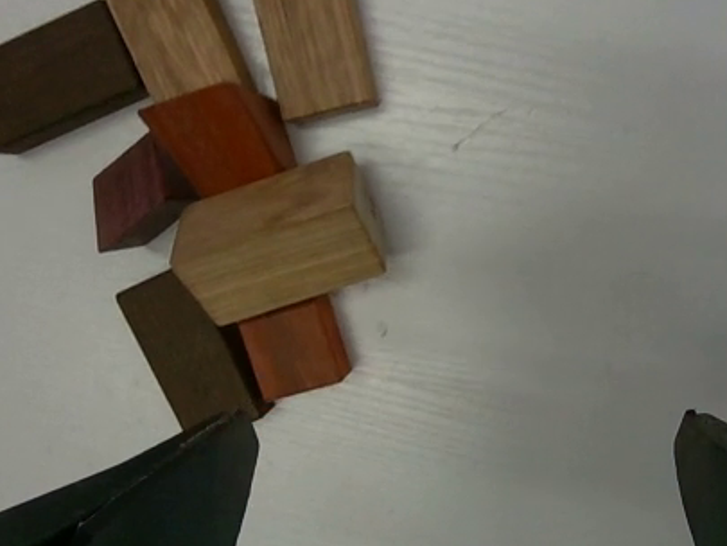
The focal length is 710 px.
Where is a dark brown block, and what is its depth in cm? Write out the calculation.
Position in the image: (61, 76)
Edge pixels: (26, 34), (69, 129)
Apparent size = sqrt((69 - 26)^2 + (129 - 34)^2) = 104 px
Actual size ≈ 3.2 cm
Distance from the camera = focal length * actual size / apparent size = 710 * 3.2 / 104 = 21.8 cm
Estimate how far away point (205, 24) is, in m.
0.22
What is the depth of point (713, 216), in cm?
23.4
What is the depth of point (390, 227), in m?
0.24
